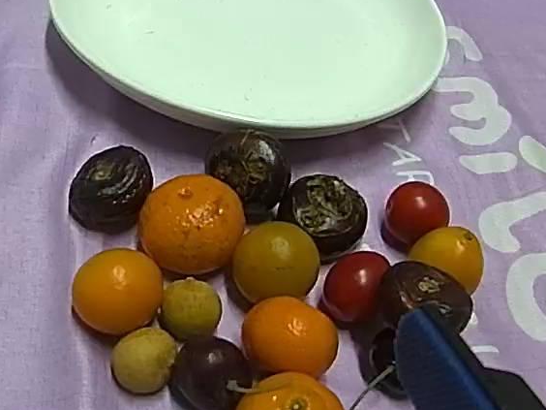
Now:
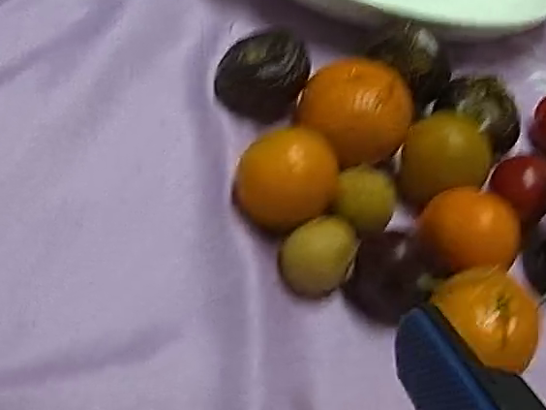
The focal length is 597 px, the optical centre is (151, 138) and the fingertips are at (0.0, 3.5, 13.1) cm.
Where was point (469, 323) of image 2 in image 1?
out of view
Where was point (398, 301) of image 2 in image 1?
[211, 403]
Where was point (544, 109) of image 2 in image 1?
[395, 200]
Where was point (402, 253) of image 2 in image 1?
[214, 360]
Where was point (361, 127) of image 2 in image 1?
[188, 242]
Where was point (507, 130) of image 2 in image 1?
[346, 229]
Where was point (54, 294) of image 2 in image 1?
out of view
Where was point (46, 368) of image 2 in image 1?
out of view
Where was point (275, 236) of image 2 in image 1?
[108, 342]
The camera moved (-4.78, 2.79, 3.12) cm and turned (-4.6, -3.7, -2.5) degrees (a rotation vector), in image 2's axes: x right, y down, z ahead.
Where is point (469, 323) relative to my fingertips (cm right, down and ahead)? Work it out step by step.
Match in image 1: out of view, so can't triangulate
Depth ≈ 14.9 cm
Right of the camera ≈ 9.2 cm
Down from the camera ≈ 5.4 cm
Offset = (right, down, depth) - fingertips = (9.2, 5.4, 14.9) - (0.0, 3.5, 13.1) = (9.2, 1.9, 1.8) cm
Between the fingers? no
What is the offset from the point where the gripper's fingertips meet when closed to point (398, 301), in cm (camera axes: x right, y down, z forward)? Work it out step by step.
Match in image 1: (211, 403)
Lens distortion: too large to triangulate
Depth ≈ 17.5 cm
Right of the camera ≈ 7.9 cm
Down from the camera ≈ 5.3 cm
Offset = (right, down, depth) - fingertips = (7.9, 5.3, 17.5) - (0.0, 3.5, 13.1) = (7.9, 1.8, 4.4) cm
Between the fingers? no
